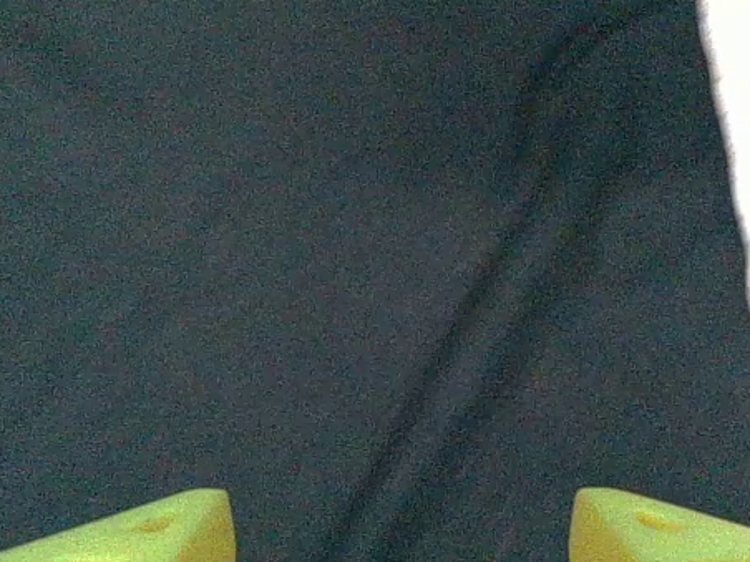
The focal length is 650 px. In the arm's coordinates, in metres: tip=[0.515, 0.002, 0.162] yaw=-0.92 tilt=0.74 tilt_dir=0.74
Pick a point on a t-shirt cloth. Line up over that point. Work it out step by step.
T-shirt cloth: pixel (347, 236)
Where the gripper would land: (436, 486)
Gap right in the picture ≈ -0.033 m
Gap up in the picture ≈ 0.098 m
Picture right, in the arm's axes = (cos(yaw), sin(yaw)) = (cos(-0.92), sin(-0.92)) = (0.606, -0.796)
Picture up, in the arm's axes = (-sin(yaw), cos(yaw)) = (0.796, 0.606)
Move = gap right × picture right + gap up × picture up = -0.033 × (0.606, -0.796) + 0.098 × (0.796, 0.606) = (0.058, 0.086) m
Goal = tip + move = (0.515, 0.002) + (0.058, 0.086) = (0.573, 0.088) m
Distance to move = √(0.058² + 0.086²) = 0.104 m
Already lined up (within 0.02 m)? 0.104 ≥ 0.02, so no
